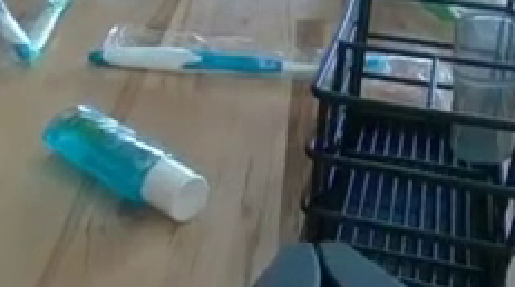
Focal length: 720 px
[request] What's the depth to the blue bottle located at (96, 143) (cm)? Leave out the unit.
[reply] 32.9
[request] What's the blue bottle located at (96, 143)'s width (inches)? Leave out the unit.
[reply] 1.0
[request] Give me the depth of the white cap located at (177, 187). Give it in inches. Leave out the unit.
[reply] 12.0
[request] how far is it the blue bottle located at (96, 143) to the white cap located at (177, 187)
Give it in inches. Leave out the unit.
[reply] 1.9
